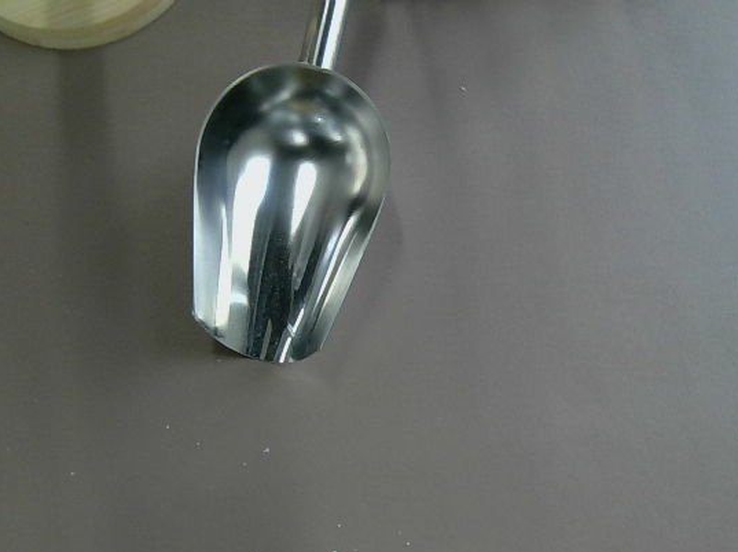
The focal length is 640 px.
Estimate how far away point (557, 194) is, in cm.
35.4
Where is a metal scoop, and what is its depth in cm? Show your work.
Position in the image: (292, 154)
Endpoints: (292, 63), (292, 360)
Apparent size = 360 - 63 = 297 px
True size ≈ 14.9 cm
Depth = focal length * true size / apparent size = 640 * 14.9 / 297 = 32.1 cm
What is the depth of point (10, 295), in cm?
34.5
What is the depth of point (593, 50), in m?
0.37
